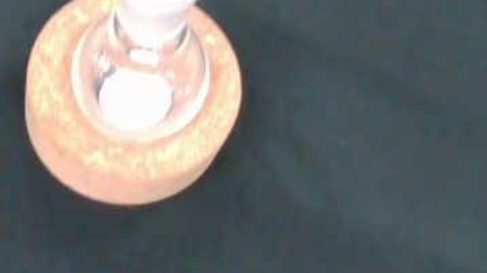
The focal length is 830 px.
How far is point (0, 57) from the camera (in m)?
0.327
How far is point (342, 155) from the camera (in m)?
0.355
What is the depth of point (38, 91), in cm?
29.8
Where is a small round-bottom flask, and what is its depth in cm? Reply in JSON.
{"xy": [133, 74], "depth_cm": 29.8}
